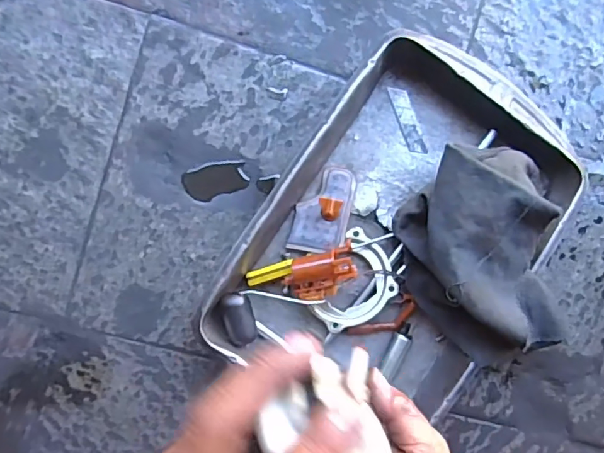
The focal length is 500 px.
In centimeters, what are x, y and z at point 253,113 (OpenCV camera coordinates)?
(-4.2, -10.8, 50.3)

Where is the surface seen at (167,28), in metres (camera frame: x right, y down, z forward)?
(-0.119, -0.185, 0.506)

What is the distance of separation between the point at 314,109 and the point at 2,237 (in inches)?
11.99

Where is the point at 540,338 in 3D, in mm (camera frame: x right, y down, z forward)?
(227, 106, 441)

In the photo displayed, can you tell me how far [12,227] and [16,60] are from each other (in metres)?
0.15

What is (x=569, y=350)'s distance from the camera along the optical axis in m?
0.49

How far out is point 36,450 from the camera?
510mm

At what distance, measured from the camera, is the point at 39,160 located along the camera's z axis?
0.51 meters

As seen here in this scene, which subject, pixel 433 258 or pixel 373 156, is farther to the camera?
pixel 373 156

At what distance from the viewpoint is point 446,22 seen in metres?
0.50

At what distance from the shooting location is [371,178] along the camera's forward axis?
1.632 feet

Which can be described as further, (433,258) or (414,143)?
(414,143)

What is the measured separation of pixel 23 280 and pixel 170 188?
15.2cm

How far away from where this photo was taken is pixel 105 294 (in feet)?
1.66

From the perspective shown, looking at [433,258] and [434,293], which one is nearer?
[433,258]

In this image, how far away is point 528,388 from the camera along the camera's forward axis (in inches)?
19.44

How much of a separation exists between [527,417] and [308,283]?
0.28 metres

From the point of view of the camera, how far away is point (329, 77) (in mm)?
500

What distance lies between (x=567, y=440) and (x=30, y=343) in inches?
21.28

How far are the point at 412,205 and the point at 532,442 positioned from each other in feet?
0.95

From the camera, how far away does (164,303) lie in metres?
0.51
